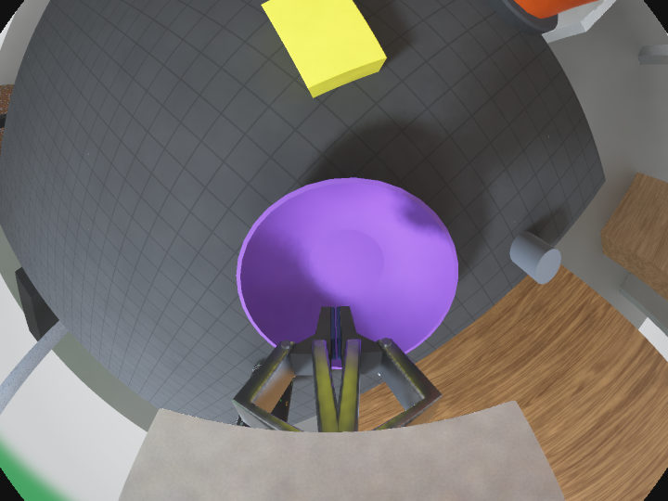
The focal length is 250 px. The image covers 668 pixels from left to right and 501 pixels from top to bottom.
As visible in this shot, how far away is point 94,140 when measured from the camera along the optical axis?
0.161 m

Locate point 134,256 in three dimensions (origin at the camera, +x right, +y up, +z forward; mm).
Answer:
(-227, -7, 217)

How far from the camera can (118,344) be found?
0.287m

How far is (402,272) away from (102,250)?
351 millimetres

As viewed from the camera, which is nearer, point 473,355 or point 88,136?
point 88,136

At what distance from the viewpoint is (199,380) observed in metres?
0.302

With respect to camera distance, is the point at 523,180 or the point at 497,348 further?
the point at 497,348

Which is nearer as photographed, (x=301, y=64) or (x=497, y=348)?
(x=301, y=64)

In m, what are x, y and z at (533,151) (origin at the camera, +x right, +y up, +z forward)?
(0.188, 0.093, 0.168)

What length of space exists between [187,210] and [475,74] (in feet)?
0.911

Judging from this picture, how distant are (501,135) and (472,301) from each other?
169mm

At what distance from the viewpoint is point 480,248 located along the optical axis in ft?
0.685

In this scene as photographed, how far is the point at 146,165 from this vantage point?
0.583ft

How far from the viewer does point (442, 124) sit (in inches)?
6.54

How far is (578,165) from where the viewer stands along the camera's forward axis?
166 mm

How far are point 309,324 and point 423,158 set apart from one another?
173 millimetres

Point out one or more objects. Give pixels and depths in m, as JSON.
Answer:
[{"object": "bowl", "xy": [348, 263], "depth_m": 0.212}, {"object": "block", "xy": [326, 41], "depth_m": 0.115}, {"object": "cylinder", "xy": [535, 257], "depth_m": 0.171}]

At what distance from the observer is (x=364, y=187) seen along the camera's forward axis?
0.152m
